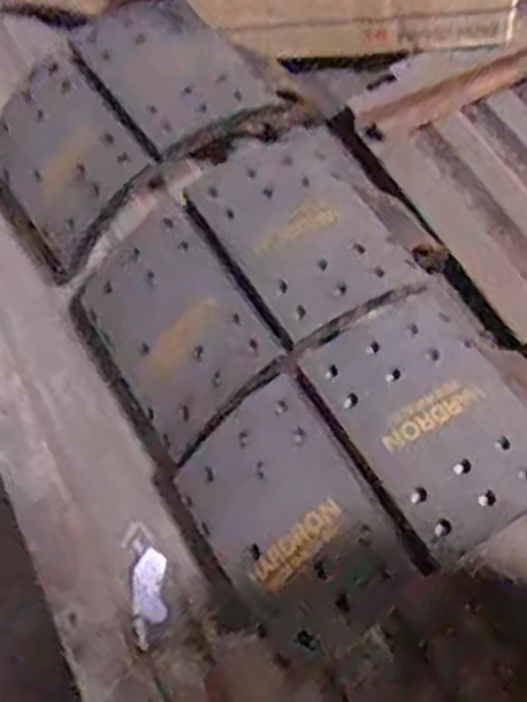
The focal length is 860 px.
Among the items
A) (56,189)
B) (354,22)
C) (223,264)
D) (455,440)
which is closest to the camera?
(455,440)

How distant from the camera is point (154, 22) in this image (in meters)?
0.89

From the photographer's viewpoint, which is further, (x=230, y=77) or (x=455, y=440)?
(x=230, y=77)

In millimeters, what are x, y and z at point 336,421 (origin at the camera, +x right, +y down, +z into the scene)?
(58, 55, 673)

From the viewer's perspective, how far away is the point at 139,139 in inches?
32.28

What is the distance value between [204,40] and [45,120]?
18.2 cm

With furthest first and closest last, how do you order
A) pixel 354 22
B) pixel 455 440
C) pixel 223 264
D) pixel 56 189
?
pixel 354 22
pixel 56 189
pixel 223 264
pixel 455 440

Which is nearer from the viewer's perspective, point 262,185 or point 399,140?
point 262,185

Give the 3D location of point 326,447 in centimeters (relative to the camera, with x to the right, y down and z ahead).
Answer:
(4.9, 7.5, 67.4)

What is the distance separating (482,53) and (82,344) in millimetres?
571

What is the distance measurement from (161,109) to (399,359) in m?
0.35

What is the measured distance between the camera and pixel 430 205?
940mm

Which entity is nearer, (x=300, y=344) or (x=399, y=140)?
(x=300, y=344)

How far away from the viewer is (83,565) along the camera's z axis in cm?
78.3

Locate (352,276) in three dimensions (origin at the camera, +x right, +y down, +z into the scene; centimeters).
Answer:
(7.8, -6.5, 74.0)

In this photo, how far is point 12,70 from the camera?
1.08m

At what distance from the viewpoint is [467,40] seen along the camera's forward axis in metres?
0.98

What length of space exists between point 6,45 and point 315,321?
642 millimetres

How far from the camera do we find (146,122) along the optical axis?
0.82m

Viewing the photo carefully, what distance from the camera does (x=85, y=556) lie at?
787 millimetres

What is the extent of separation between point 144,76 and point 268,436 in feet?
1.29

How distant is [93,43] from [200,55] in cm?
11.3

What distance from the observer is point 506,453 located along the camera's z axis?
655 millimetres
